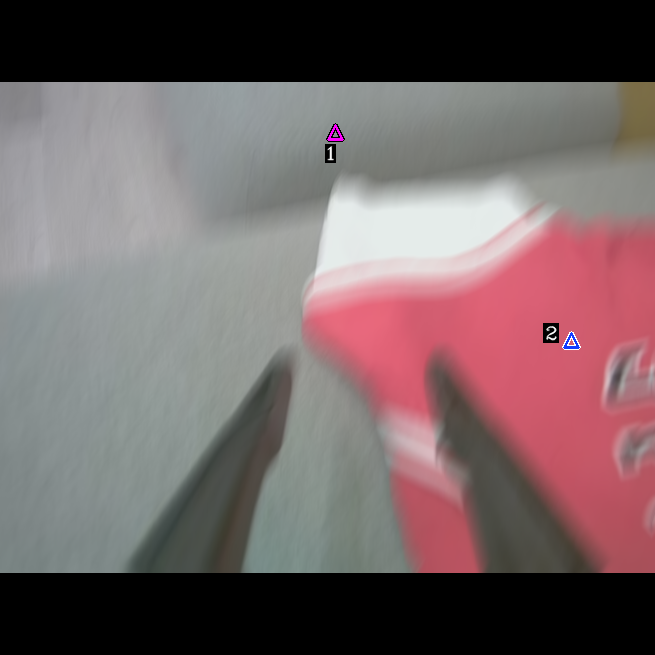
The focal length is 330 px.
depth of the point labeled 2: 0.181 metres
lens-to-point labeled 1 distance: 0.322 metres
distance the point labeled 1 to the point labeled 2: 0.274 metres
